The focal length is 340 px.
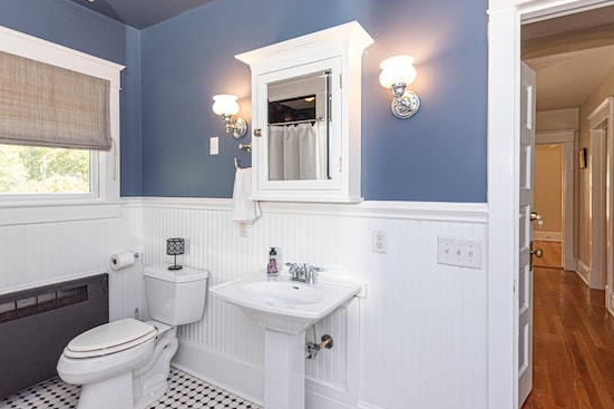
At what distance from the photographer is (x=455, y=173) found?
1.50 metres

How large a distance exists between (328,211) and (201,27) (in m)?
1.64

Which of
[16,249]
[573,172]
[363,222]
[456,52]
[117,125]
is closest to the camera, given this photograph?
[456,52]

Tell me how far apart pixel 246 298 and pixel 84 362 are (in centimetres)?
93

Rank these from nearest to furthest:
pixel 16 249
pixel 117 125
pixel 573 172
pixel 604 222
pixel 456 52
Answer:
1. pixel 456 52
2. pixel 16 249
3. pixel 117 125
4. pixel 604 222
5. pixel 573 172

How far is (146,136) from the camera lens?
2.70m

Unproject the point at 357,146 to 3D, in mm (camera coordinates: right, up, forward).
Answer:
(255, 296, 1715)

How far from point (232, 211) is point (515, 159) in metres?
1.56

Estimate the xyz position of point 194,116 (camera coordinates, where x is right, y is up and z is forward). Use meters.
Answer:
(-0.81, 0.64, 2.42)

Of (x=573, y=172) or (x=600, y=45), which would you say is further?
(x=573, y=172)

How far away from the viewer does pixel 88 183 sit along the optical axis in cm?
248

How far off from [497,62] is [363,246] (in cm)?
100

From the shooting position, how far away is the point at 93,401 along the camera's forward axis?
1841 mm

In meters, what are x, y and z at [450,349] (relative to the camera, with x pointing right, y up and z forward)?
(0.65, -0.65, 1.54)

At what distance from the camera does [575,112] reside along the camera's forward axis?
5148mm

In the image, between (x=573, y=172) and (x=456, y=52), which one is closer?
(x=456, y=52)

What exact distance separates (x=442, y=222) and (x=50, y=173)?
248 centimetres

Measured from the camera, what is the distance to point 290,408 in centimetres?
160

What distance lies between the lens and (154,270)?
2.32 meters

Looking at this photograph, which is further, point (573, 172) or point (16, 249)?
point (573, 172)

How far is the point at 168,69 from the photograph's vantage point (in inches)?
100

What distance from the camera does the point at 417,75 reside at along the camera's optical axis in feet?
5.16

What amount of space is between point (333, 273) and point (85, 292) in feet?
5.86
